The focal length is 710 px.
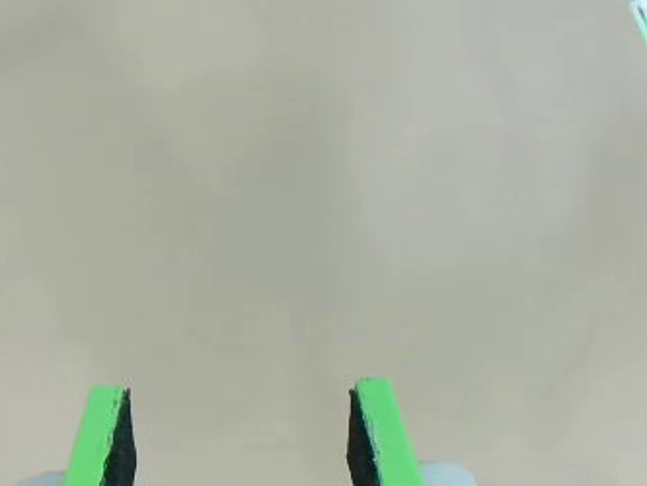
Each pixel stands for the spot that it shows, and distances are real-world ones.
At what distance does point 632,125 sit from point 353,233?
230mm

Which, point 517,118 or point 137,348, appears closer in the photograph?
point 137,348

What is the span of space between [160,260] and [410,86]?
0.669ft

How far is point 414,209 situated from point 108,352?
194 millimetres

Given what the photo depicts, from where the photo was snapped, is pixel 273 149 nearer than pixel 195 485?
No

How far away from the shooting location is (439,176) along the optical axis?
43.2 centimetres

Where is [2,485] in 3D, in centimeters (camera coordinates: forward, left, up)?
(31.5, 15.8, -12.3)

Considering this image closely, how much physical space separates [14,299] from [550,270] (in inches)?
12.19

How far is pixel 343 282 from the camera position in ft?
1.285

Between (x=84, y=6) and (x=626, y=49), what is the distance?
0.416 m

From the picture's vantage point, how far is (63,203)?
0.395 meters

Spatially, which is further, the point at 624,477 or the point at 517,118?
the point at 517,118

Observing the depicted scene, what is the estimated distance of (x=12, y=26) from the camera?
459 millimetres

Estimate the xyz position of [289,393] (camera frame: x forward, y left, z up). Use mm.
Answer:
(358, 17, -77)

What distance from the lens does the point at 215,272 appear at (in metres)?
0.385

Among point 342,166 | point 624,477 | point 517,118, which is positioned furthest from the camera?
point 517,118

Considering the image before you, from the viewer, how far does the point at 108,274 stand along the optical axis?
1.237 ft

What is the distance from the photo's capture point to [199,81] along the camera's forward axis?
0.449m

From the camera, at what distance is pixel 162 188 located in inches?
16.03

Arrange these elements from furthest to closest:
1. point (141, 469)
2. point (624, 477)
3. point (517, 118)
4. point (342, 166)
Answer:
point (517, 118) → point (342, 166) → point (624, 477) → point (141, 469)

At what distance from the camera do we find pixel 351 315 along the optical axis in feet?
1.256

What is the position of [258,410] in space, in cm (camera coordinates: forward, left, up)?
(35.2, 3.2, -8.5)

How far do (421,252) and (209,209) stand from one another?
12.5cm
